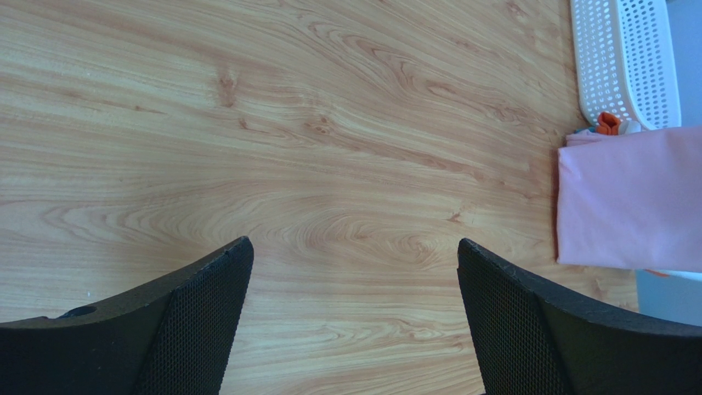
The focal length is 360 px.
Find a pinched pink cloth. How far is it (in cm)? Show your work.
Position in the image: (629, 185)
Edges: (629, 134), (629, 267)
Apparent span = 267 - 134 = 133 px
Actual span ≈ 18.8 cm
Distance = focal length * actual span / apparent span = 360 * 18.8 / 133 = 50.9 cm
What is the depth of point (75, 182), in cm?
23.2
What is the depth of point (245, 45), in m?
0.309
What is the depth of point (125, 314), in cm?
7.1
